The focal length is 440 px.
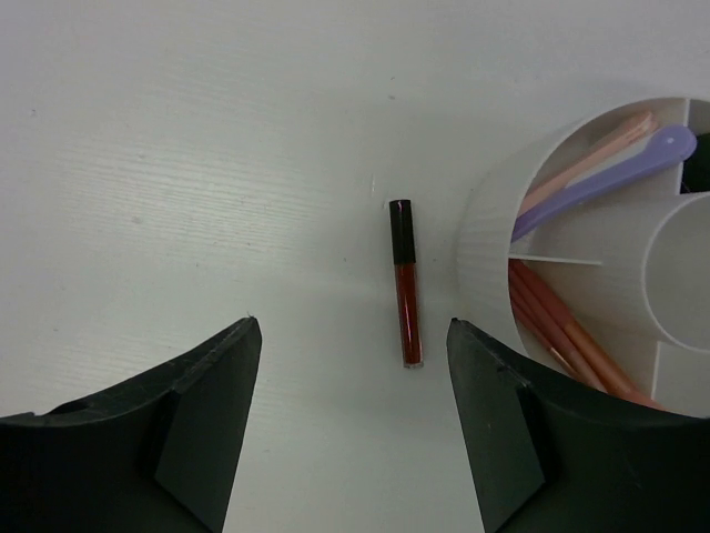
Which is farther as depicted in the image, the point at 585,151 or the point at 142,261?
the point at 142,261

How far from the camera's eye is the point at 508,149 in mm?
273

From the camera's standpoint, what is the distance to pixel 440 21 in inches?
10.39

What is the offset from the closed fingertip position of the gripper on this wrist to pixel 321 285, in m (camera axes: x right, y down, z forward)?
(-0.018, -0.008, 0.120)

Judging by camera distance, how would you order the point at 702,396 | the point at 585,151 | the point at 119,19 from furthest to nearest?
the point at 702,396 → the point at 119,19 → the point at 585,151

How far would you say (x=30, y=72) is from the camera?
9.81 inches

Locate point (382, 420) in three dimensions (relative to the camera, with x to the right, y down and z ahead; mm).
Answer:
(20, 99, 278)

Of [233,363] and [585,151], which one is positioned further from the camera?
[585,151]

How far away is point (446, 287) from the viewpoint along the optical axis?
0.275m

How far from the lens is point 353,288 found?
0.889ft

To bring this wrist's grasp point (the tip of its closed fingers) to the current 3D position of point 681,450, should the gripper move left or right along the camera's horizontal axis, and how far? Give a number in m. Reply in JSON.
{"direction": "right", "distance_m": 0.034}

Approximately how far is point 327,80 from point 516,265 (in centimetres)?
15.4

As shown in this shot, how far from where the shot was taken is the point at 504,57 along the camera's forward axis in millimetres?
268

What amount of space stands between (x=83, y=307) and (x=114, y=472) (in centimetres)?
23.6

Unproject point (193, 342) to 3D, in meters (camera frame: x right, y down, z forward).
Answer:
(-0.096, 0.047, 0.266)

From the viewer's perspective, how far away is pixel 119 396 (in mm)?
80

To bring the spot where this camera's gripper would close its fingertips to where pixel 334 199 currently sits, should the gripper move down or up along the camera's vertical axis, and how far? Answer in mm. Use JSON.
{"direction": "up", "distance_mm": 61}

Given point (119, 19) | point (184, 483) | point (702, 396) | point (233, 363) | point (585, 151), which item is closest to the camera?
point (184, 483)

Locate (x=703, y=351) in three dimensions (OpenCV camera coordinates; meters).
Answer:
(0.135, 0.033, 0.165)

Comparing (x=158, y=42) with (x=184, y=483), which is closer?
(x=184, y=483)

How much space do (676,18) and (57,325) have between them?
42.9 centimetres

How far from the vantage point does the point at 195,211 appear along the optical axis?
0.261m

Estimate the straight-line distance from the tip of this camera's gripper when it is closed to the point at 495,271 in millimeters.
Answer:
87

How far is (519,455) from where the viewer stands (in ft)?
0.265

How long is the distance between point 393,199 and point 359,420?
140mm

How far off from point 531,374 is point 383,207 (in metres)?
0.189
